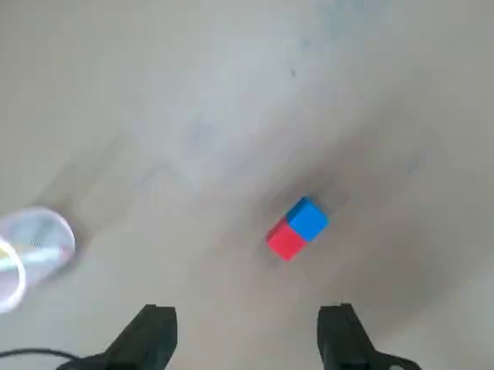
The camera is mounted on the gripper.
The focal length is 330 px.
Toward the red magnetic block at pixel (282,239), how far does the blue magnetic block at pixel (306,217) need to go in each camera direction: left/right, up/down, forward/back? Left 0.027 metres, down 0.025 metres and forward 0.006 metres
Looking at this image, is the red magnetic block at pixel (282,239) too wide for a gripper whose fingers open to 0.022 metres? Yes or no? Yes
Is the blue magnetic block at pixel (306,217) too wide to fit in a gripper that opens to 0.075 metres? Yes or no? No
